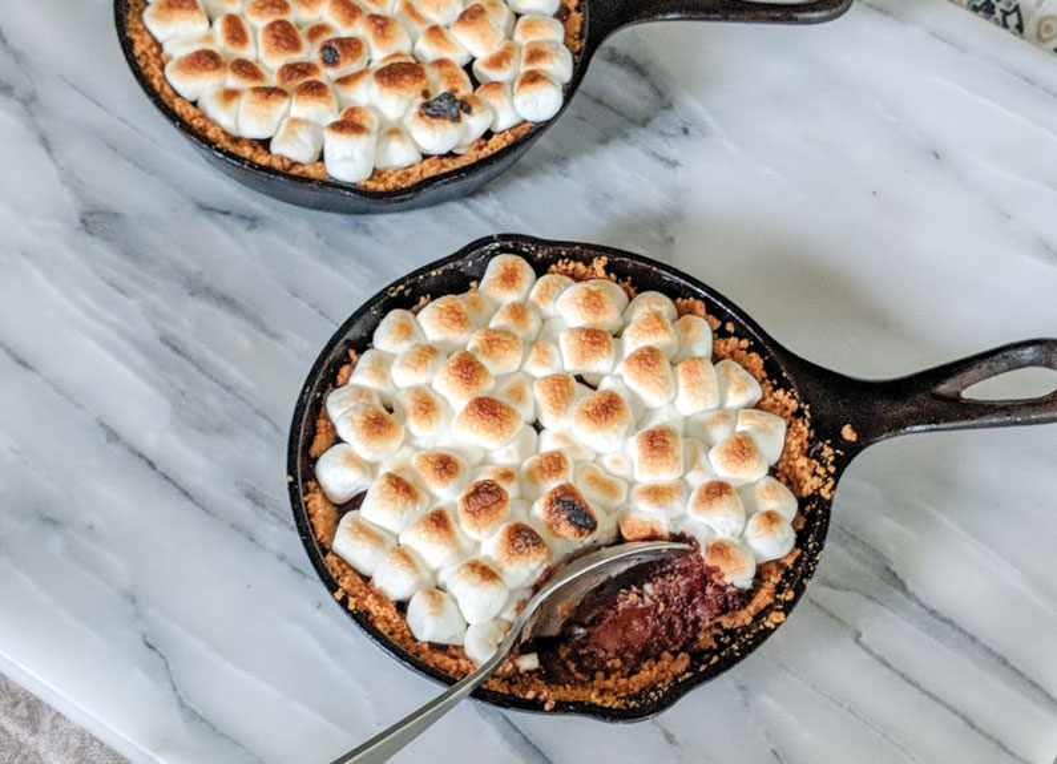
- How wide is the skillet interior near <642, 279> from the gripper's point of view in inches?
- 6.0in
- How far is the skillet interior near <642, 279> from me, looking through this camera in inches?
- 20.5in
